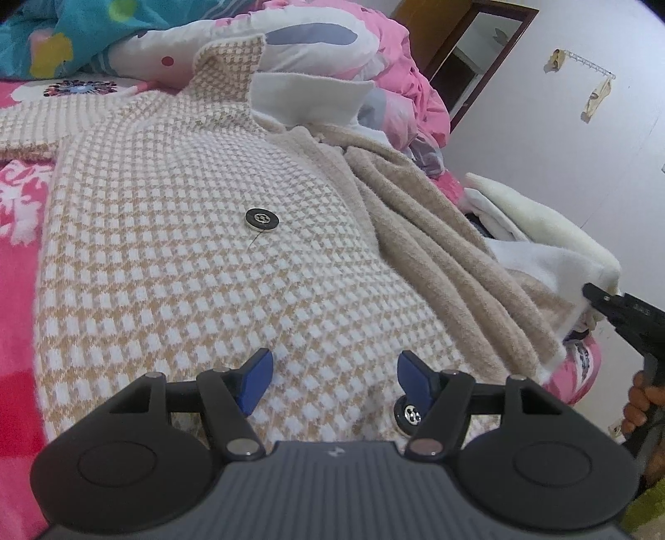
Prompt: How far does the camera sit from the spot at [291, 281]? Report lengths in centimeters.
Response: 20.9 centimetres

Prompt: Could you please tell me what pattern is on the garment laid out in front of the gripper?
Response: It has a small beige and white checked pattern.

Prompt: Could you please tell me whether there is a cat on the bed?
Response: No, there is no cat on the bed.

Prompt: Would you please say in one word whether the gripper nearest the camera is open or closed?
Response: Open

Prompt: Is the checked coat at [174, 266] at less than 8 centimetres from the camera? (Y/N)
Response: N

